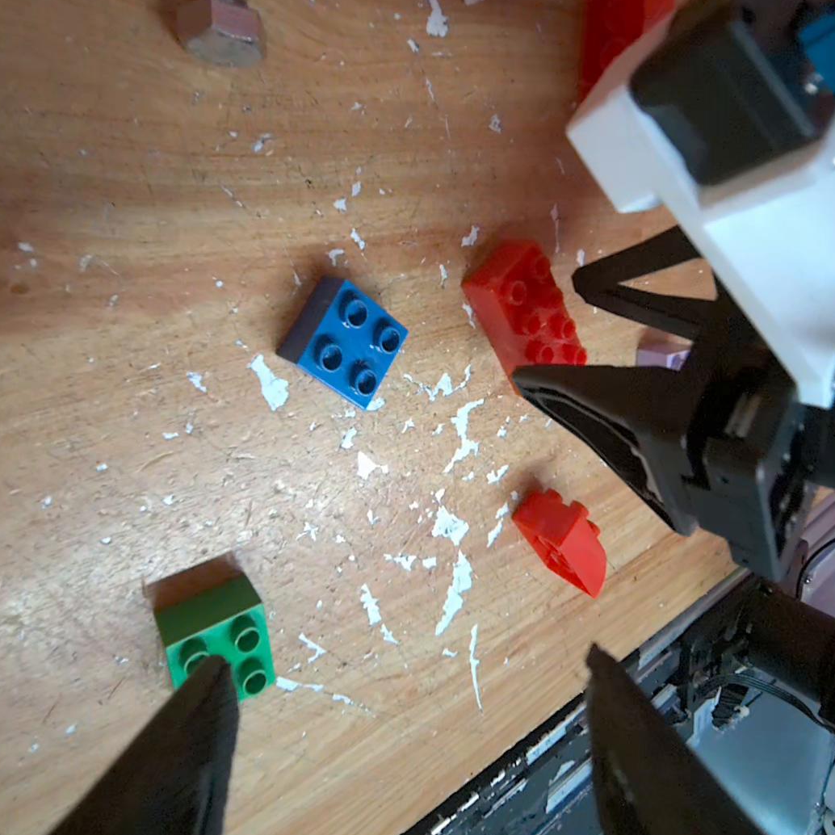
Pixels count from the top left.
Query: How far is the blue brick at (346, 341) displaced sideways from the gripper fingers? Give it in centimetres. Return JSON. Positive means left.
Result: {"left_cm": 1.8}
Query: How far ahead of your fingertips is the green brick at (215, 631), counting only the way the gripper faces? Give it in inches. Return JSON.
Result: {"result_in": 2.3}
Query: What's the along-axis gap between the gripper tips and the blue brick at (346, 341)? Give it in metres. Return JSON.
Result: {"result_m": 0.105}
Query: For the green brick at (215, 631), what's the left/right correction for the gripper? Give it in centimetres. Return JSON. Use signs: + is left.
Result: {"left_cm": 6.0}
